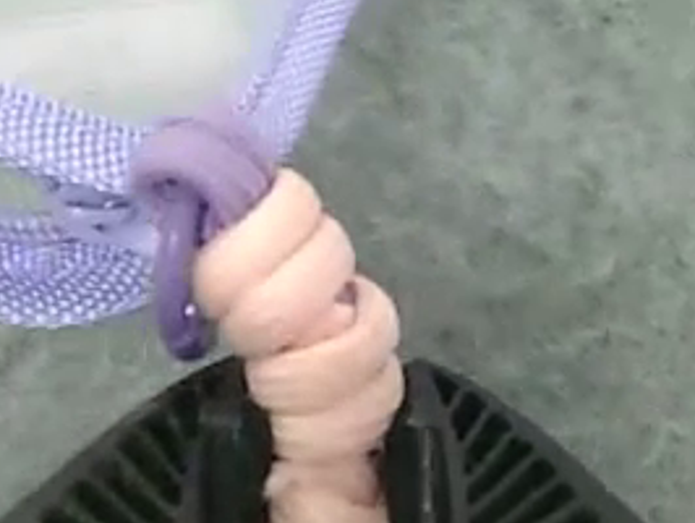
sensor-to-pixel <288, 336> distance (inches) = 4.8
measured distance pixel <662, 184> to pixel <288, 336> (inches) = 8.6
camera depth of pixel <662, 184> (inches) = 12.5
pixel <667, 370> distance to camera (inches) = 11.8
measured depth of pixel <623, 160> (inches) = 12.4
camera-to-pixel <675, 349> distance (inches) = 11.9
